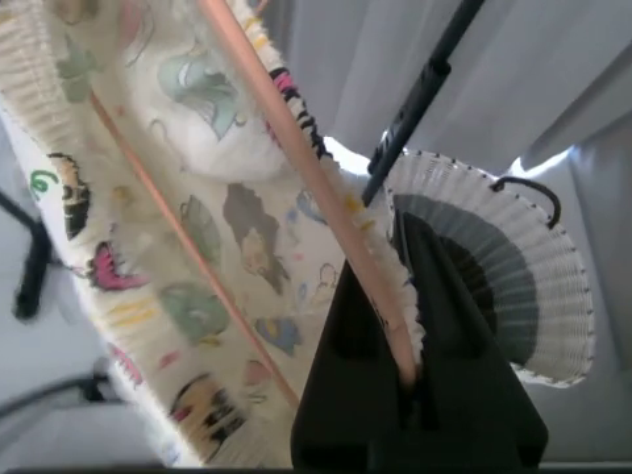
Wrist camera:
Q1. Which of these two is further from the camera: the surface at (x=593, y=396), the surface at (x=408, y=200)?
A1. Of the surface at (x=593, y=396) and the surface at (x=408, y=200), the one with the larger depth is the surface at (x=593, y=396).

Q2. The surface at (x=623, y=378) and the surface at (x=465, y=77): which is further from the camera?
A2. Ranking the surface at (x=623, y=378) and the surface at (x=465, y=77) by depth, the farther comes out as the surface at (x=623, y=378).

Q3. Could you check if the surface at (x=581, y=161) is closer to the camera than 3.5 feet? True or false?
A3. false

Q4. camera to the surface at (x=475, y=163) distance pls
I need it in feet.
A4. The distance from the camera to the surface at (x=475, y=163) is 4.0 feet.

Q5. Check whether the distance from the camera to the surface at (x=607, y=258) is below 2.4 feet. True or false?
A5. false

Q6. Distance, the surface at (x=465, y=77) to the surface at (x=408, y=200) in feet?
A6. Measured point to point, the surface at (x=465, y=77) and the surface at (x=408, y=200) are 1.0 feet apart.

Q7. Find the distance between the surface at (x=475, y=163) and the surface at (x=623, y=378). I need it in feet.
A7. The real-world distance between the surface at (x=475, y=163) and the surface at (x=623, y=378) is approximately 2.6 feet.

